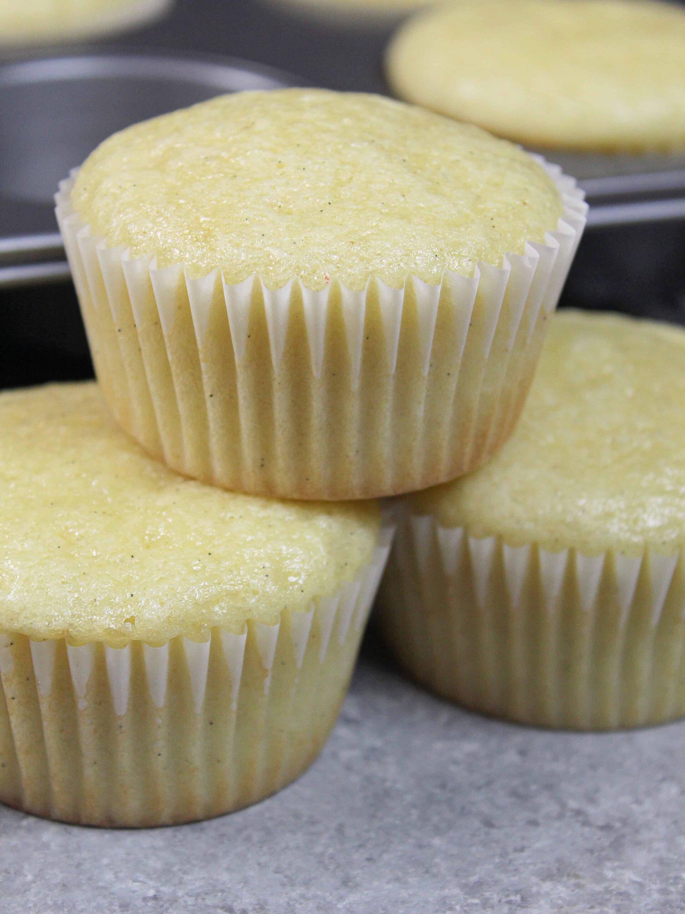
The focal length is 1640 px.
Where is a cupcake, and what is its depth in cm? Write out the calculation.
Pixel: (316, 287)
Edge pixels: (75, 276), (553, 302)
Size in the image = sqrt((553 - 75)^2 + (302 - 276)^2) = 479 px
Physical size: about 6.3 cm
Depth = focal length * physical size / size in the image = 1640 * 6.3 / 479 = 21.6 cm
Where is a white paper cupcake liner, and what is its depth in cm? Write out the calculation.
Pixel: (319, 366)
Edge pixels: (96, 366), (534, 362)
Size in the image = sqrt((534 - 96)^2 + (366 - 362)^2) = 438 px
Physical size: about 5.8 cm
Depth = focal length * physical size / size in the image = 1640 * 5.8 / 438 = 21.7 cm
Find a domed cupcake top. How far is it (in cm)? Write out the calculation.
Pixel: (316, 192)
Edge pixels: (75, 185), (561, 199)
Size in the image = sqrt((561 - 75)^2 + (199 - 185)^2) = 486 px
Physical size: about 6.4 cm
Depth = focal length * physical size / size in the image = 1640 * 6.4 / 486 = 21.6 cm
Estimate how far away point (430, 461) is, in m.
0.226
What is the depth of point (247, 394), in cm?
21.6
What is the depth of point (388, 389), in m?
0.216
